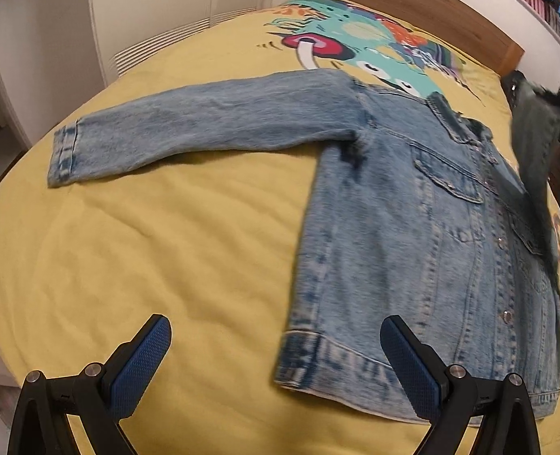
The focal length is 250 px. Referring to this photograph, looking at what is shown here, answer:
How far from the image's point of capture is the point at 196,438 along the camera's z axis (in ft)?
0.381

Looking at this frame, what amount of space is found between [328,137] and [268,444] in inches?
10.81

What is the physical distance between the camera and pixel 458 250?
0.220m

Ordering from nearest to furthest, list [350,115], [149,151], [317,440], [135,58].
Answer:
1. [317,440]
2. [149,151]
3. [350,115]
4. [135,58]

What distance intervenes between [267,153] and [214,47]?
15.75 inches

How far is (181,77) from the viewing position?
33.8 centimetres

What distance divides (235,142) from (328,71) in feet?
0.771

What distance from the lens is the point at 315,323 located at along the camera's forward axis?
15.9 centimetres

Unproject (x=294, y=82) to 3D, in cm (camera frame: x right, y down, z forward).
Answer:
(2.3, -21.4, 32.3)

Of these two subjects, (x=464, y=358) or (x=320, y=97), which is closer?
(x=464, y=358)

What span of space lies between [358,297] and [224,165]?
170 millimetres

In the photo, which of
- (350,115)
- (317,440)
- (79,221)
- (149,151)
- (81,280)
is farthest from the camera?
(350,115)

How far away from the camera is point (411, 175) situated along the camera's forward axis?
0.261 meters

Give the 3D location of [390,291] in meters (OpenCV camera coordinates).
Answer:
(0.093, 0.052, 0.190)

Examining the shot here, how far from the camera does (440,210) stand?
24.5 cm

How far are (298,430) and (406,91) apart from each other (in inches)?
22.97

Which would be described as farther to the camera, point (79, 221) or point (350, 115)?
point (350, 115)

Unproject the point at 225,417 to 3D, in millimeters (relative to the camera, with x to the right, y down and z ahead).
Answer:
(-37, 128, 130)

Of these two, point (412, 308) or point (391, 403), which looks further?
point (412, 308)

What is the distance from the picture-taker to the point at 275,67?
38.0 centimetres

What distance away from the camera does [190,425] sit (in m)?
0.121

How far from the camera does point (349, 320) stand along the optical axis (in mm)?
172

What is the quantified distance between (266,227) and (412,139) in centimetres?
25.2
